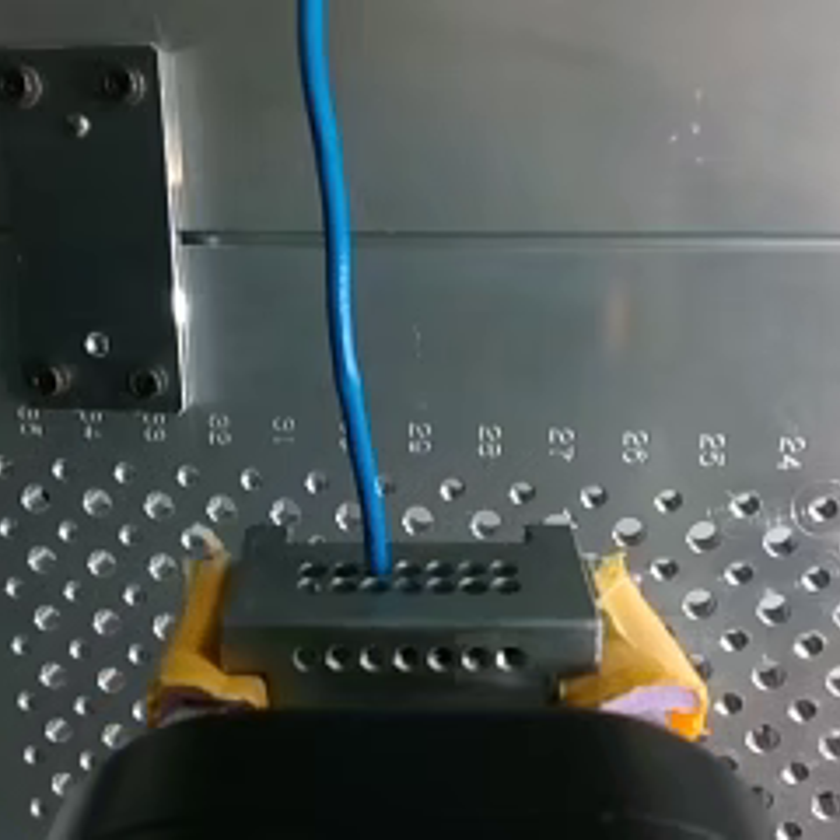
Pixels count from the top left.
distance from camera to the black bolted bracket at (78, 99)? 11.3 in
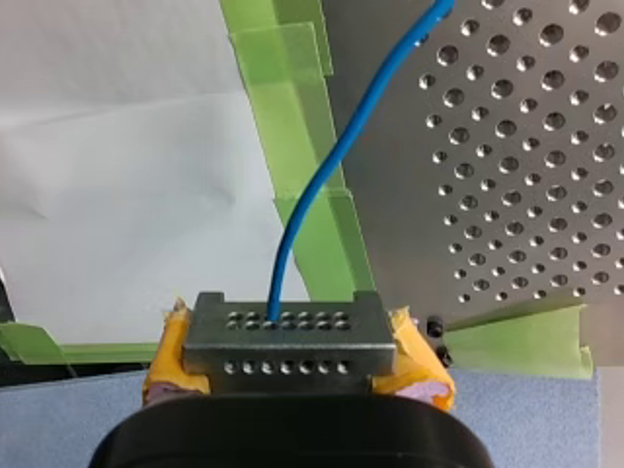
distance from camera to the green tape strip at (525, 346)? 14.1 in
